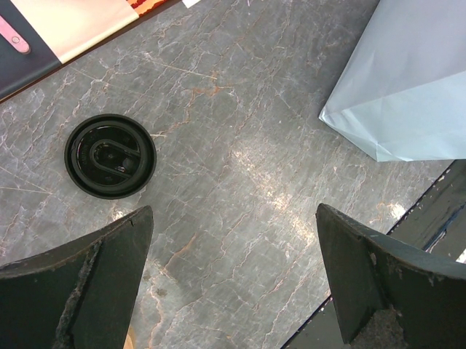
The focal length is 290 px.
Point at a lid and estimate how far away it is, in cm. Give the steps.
Location: (111, 156)
Edge pixels: (65, 156), (156, 156)
Size in the image = 156 − 65 = 91 px
Real size ≈ 8.8 cm
Depth = focal length × real size / size in the image = 290 × 8.8 / 91 = 28.0 cm
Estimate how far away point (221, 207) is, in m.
0.33
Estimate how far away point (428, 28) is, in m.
0.25
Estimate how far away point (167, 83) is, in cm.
31.6
